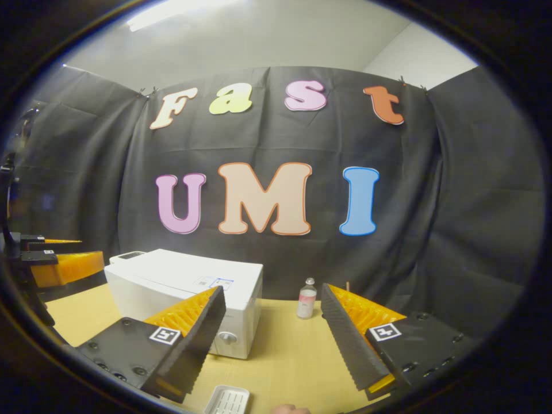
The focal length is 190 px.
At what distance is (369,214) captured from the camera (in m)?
0.666

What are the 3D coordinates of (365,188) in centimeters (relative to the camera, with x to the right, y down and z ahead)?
(35.5, -8.5, 66.5)

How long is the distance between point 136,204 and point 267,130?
75.1 cm

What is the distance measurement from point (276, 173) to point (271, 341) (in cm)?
66.8

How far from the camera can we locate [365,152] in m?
0.657

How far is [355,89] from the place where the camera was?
650 millimetres

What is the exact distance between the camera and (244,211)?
705 millimetres

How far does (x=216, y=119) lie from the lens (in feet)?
2.348

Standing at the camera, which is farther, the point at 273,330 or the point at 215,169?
the point at 215,169

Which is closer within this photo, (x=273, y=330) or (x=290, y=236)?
(x=273, y=330)

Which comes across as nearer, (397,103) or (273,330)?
(273,330)

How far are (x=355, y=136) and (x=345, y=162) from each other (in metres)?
0.145

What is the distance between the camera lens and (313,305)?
1.819ft

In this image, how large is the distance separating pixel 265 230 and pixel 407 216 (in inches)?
23.92

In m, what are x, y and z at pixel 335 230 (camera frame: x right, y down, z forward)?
(0.231, 0.101, 0.678)

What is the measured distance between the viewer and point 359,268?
67.0cm

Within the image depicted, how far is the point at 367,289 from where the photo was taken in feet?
2.184

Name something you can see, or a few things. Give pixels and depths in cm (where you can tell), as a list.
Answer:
- white ribbed tray (227, 399)
- microwave (184, 290): 32.9 cm
- small bottle (307, 299): 54.4 cm
